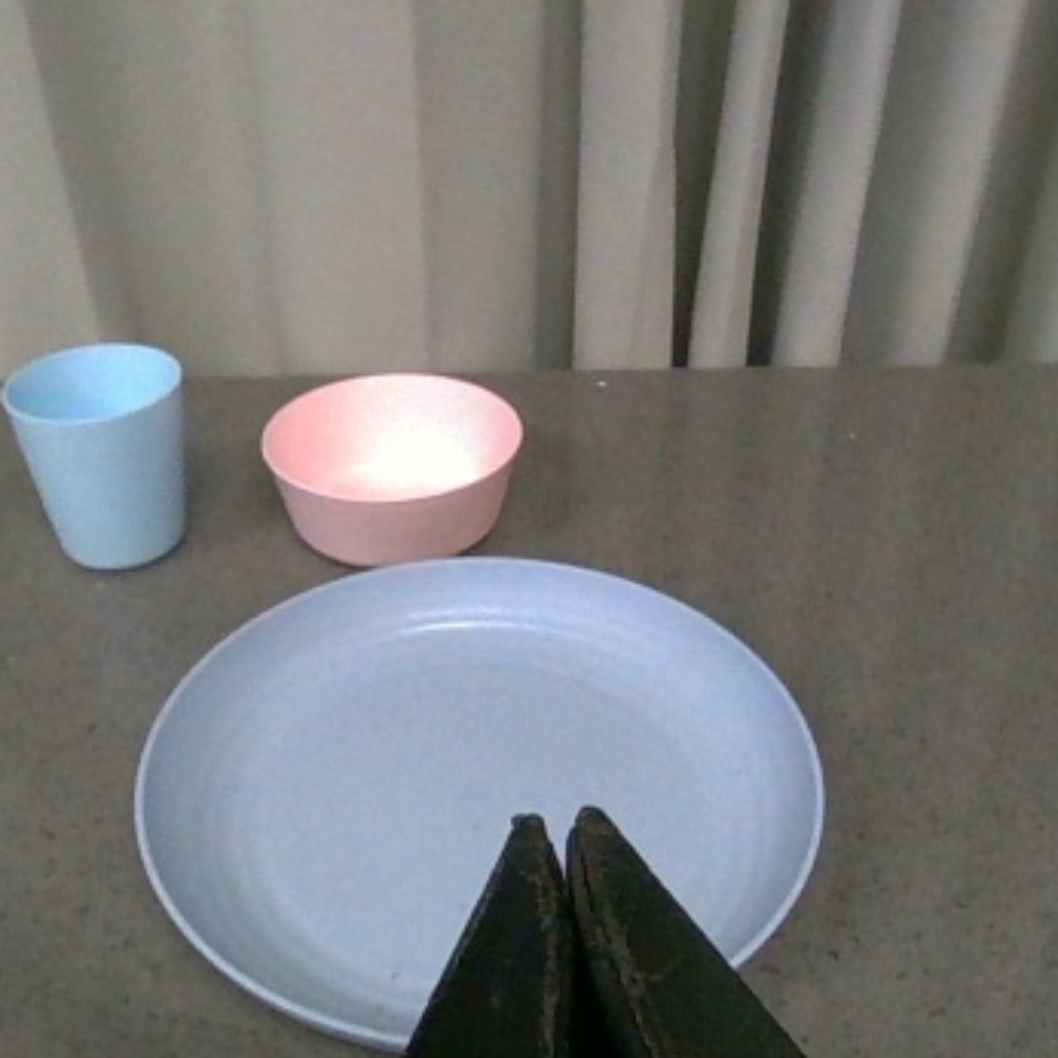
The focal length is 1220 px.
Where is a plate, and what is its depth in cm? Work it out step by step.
Location: (340, 769)
Edges: (148, 869), (797, 705)
Size in the image = sqrt((797 - 148)**2 + (869 - 705)**2) = 669 px
Real size ~ 22.1 cm
Depth = focal length * real size / size in the image = 1220 * 22.1 / 669 = 40.3 cm
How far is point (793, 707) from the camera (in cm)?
41.5
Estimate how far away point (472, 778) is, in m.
0.43
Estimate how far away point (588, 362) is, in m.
0.73
